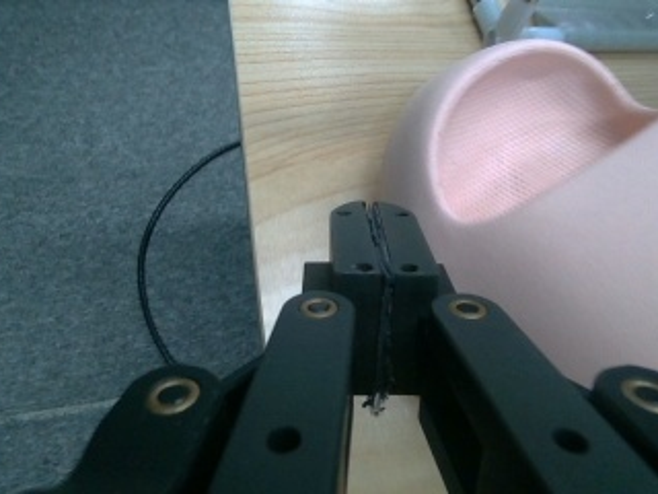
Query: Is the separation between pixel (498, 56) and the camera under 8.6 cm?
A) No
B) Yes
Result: A) No
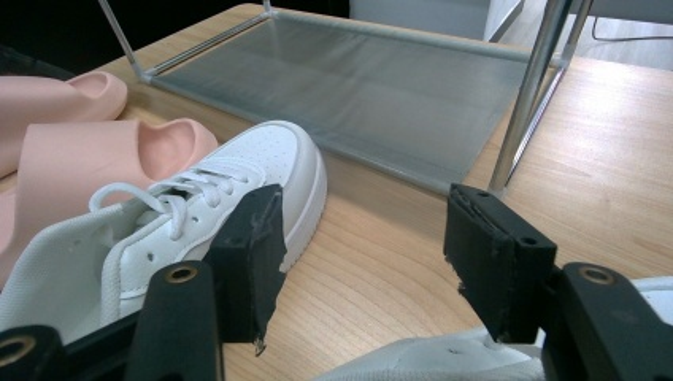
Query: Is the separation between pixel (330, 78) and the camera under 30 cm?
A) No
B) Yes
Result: A) No
